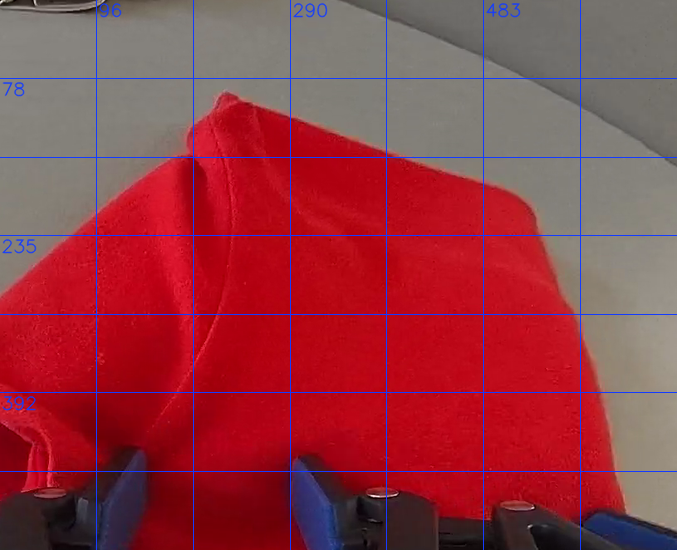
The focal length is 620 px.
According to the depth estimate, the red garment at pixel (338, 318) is 7.3 in from the camera.
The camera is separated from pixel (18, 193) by 8.9 in.
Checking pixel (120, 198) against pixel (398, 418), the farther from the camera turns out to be pixel (120, 198).
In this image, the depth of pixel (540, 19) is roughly 21.2 in.
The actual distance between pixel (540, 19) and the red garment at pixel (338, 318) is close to 19.0 in.
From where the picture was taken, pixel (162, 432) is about 5.4 in away.
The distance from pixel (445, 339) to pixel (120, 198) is 4.6 in.
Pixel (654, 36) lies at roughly 20.9 in from the camera.
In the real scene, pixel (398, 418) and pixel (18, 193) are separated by 6.9 in, point to point.
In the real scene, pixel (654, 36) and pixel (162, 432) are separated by 23.8 in, point to point.
